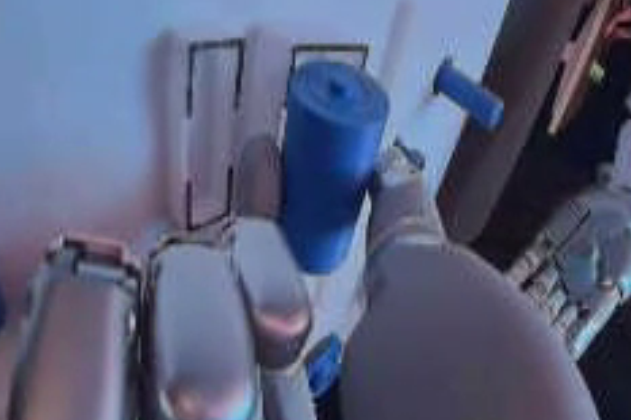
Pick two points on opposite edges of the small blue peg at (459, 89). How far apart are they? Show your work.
Physical size ≈ 4.5 cm
Opposite edges: (437, 72), (499, 120)
Size in pixels = sqrt((499 - 437)^2 + (120 - 72)^2) = 78 px
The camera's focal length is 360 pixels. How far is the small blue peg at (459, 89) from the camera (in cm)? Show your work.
Depth = focal length * physical size / size in pixels = 360 * 4.5 / 78 = 20.8 cm
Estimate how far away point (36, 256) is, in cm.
9.5
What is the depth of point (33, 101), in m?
0.075
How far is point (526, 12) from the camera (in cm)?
29.9
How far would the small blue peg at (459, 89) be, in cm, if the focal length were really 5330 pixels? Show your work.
Depth = focal length * physical size / size in pixels = 5330 * 4.5 / 78 = 307.5 cm
